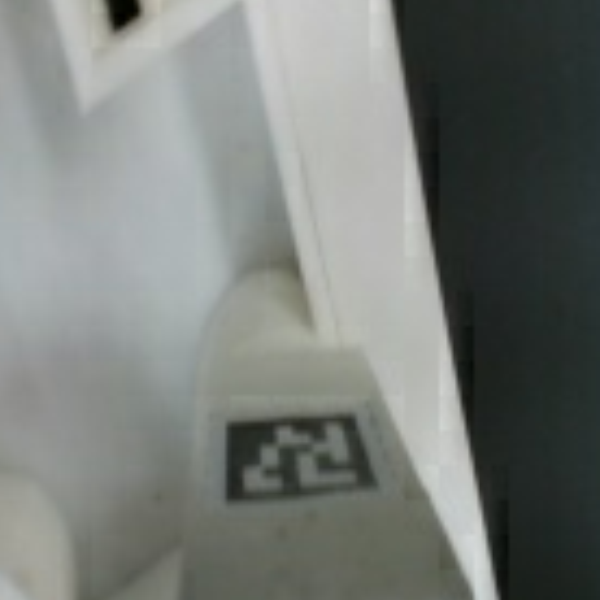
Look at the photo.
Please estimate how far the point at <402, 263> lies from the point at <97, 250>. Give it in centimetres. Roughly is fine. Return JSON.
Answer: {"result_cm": 7}
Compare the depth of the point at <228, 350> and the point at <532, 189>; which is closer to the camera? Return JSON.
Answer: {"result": "point at <228, 350>"}
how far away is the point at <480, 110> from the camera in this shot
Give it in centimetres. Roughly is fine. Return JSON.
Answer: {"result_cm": 16}
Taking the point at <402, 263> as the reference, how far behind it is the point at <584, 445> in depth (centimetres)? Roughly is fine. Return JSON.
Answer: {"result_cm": 5}
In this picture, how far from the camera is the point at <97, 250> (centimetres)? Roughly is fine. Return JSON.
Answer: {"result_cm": 15}
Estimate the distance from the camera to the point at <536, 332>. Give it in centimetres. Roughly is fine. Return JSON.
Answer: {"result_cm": 17}
